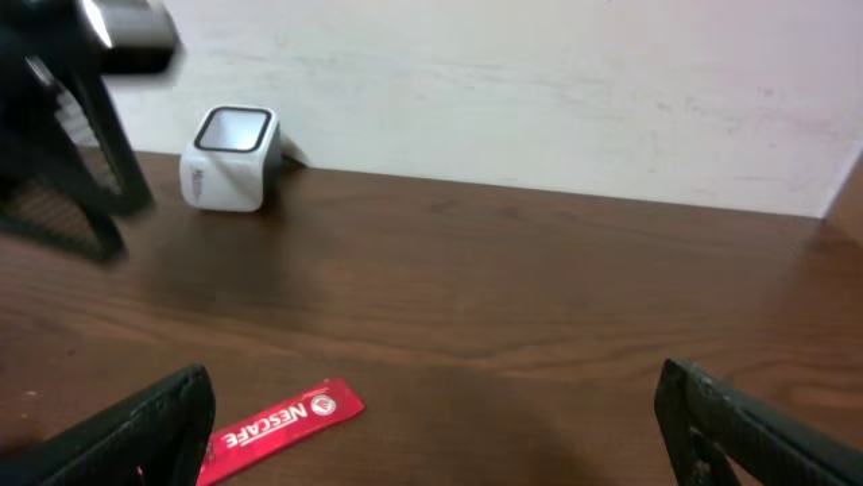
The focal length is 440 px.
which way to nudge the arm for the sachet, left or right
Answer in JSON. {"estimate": "left"}
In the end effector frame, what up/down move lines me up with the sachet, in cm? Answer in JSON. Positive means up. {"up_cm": -14}
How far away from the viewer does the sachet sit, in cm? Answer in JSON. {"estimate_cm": 26}
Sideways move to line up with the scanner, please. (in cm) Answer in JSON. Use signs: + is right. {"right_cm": -21}
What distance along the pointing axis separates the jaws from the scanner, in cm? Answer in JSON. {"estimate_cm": 38}
